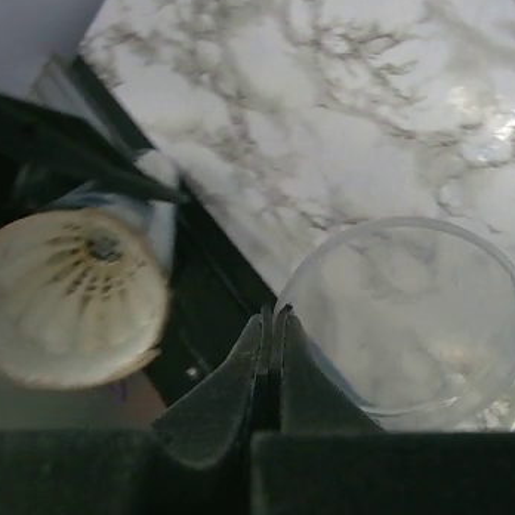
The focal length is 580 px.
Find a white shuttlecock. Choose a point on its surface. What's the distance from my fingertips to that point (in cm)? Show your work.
Where the fingertips would meet: pixel (277, 322), depth ≈ 14.9 cm
White shuttlecock: pixel (65, 290), depth ≈ 23.5 cm
Ahead = object depth − fingertip depth = 23.5 − 14.9 = 8.6 cm
Right of the fingertips ≈ -9.0 cm
Down from the fingertips ≈ -0.1 cm
Straight-line distance = √(ahead² + right² + down²) = √(8.6² + (-9.0)² + (-0.1)²) = 12.4 cm
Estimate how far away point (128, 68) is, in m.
0.660
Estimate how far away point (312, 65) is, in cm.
50.9
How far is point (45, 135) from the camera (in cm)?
25.5
